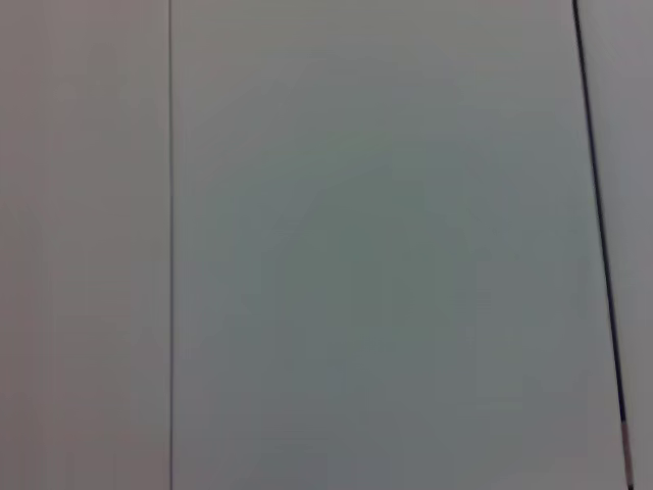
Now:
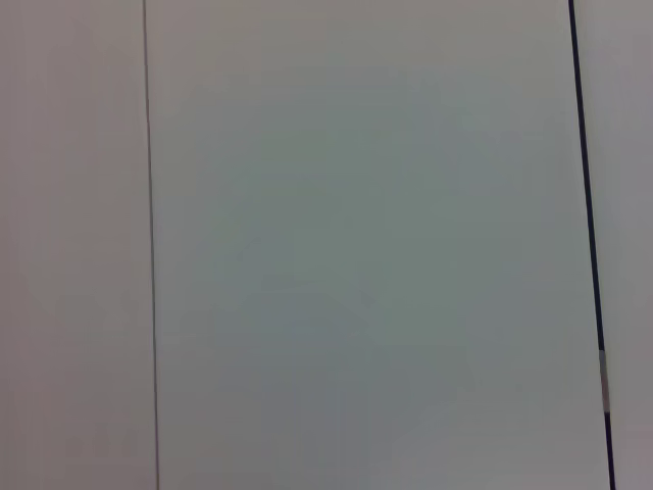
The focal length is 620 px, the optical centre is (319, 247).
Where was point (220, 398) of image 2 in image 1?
[233, 463]
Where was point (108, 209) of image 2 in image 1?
[128, 270]
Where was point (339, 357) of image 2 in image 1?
[353, 425]
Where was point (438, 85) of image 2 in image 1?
[453, 157]
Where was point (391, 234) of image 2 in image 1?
[406, 301]
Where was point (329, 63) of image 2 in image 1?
[347, 134]
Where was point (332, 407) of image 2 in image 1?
[346, 476]
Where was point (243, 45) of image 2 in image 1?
[264, 115]
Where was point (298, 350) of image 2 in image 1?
[312, 416]
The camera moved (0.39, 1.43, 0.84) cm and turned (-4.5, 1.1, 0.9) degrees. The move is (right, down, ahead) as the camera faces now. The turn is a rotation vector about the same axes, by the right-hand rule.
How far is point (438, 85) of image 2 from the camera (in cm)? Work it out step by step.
Match in image 1: (453, 157)
Lens distortion: small
Corrected for the turn = (453, 157) rotated by (4.5, -1.1, -0.9) degrees = (441, 105)
Disparity in y = 105 − 85 = 20 px
Pixels from centre = 105 − 247 = -142 px
Depth = (focal length × move down − pixels from centre × move ahead) / disparity = (620 × 1.43 − (-142) × 0.84) / 20 = (886.6 − (-119.28)) / 20 = 1005.88 / 20 = 50.3 cm
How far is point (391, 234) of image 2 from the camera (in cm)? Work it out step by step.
Match in image 1: (406, 301)
Lens distortion: small
Corrected for the turn = (406, 301) rotated by (4.5, -1.1, -0.9) degrees = (394, 251)
Disparity in y = 251 − 234 = 17 px
Pixels from centre = 251 − 247 = 4 px
Depth = (focal length × move down − pixels from centre × move ahead) / disparity = (620 × 1.43 − 4 × 0.84) / 17 = (886.6 − 3.36) / 17 = 883.24 / 17 = 52.0 cm
